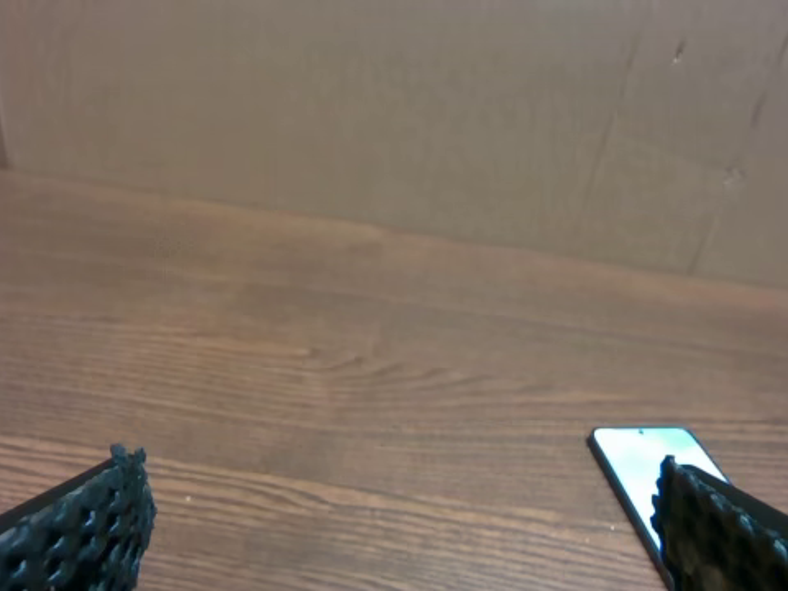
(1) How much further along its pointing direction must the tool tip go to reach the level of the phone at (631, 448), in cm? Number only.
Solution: 19.5
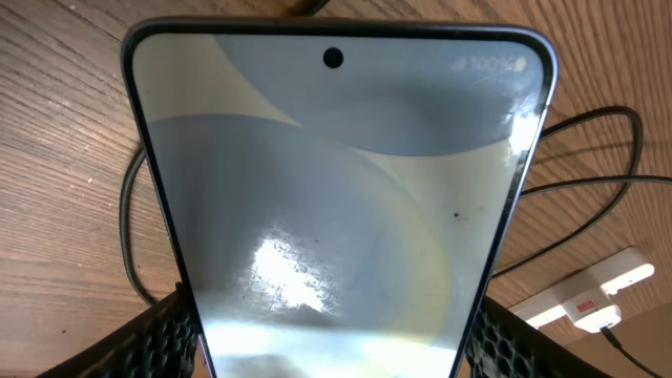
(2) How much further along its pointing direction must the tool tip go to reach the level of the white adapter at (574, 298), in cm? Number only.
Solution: 23.8
